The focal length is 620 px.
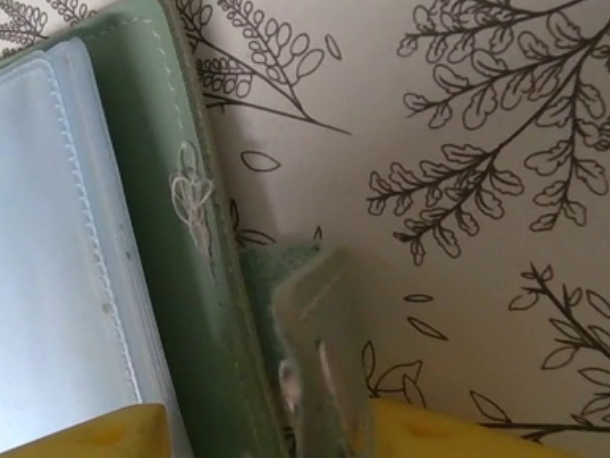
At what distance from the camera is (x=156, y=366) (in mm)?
101

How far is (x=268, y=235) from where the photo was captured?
0.315ft

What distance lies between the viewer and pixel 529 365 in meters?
0.084

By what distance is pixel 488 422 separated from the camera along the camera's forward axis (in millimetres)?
88

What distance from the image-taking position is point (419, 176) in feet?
0.279

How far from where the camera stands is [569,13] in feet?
0.243

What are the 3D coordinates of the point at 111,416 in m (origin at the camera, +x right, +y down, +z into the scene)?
(-0.027, 0.026, 0.084)

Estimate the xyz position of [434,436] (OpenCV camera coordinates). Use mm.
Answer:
(16, 26, 80)

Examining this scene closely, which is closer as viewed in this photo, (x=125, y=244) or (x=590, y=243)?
(x=590, y=243)

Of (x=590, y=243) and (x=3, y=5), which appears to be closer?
(x=590, y=243)

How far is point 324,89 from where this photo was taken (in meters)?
0.088

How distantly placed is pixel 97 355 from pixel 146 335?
0.49 inches

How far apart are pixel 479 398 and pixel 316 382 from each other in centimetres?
2.2

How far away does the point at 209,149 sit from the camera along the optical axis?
95 millimetres

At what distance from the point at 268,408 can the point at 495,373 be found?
0.034 meters

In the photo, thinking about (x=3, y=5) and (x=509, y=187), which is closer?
(x=509, y=187)

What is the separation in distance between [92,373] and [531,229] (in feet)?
0.247

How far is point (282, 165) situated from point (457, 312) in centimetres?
3.2

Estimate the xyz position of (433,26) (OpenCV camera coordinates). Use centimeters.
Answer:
(1.7, -2.6, 8.0)

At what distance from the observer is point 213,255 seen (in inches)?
3.78
